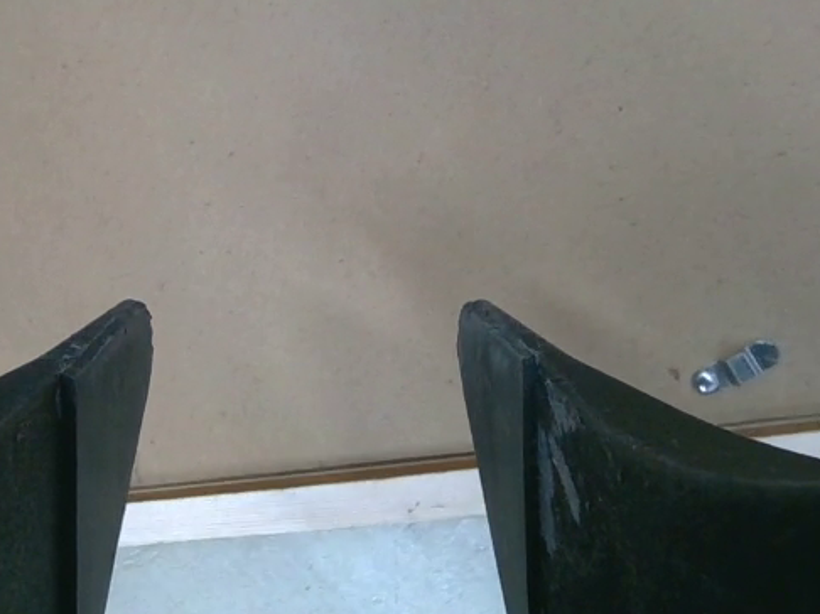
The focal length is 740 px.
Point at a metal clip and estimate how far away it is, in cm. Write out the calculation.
Position in the image: (753, 361)
Opposite edges: (695, 390), (776, 349)
Apparent span = √((776 − 695)² + (390 − 349)²) = 91 px
True span ≈ 2.4 cm
Distance from the camera = focal length × true span ÷ apparent span = 740 × 2.4 ÷ 91 = 19.5 cm
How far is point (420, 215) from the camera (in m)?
0.22
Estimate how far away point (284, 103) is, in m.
0.23
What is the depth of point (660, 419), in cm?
8.6
